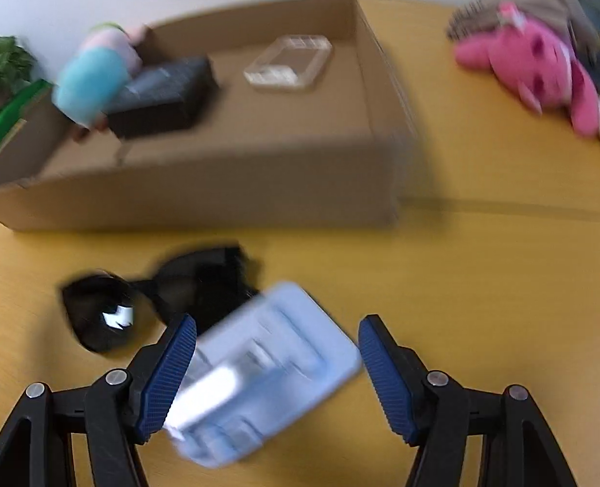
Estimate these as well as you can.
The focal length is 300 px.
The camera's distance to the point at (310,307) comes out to six inches.
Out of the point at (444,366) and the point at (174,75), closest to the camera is the point at (444,366).
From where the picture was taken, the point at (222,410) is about five inches away.
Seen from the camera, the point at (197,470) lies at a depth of five inches.
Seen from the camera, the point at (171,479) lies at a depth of five inches.
